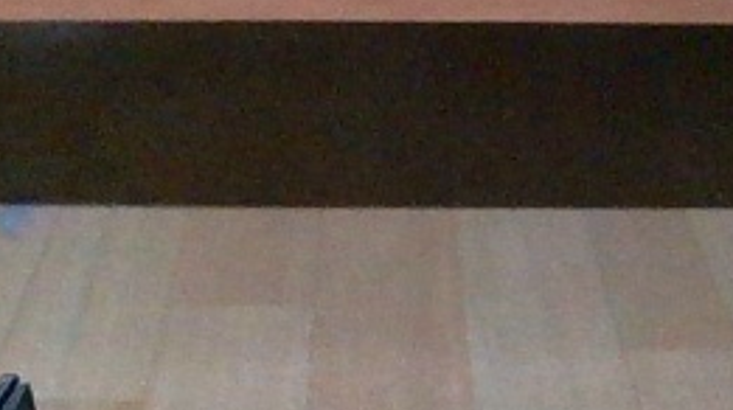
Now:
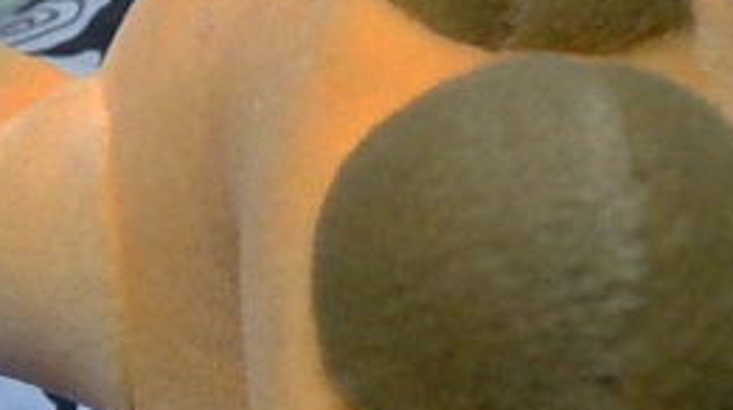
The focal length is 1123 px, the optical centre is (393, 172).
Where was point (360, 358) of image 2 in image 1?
moved
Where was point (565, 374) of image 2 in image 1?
moved
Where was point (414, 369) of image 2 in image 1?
moved
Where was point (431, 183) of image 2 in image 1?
moved
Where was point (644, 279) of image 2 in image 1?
moved
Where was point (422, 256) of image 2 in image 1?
moved
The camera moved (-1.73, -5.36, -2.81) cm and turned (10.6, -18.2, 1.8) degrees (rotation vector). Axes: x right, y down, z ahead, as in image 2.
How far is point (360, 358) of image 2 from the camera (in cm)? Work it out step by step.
In image 1: it moved, so can't triangulate
Depth: about 5.5 cm
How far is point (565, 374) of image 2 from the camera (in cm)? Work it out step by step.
In image 1: it moved, so can't triangulate
Depth: about 5.1 cm
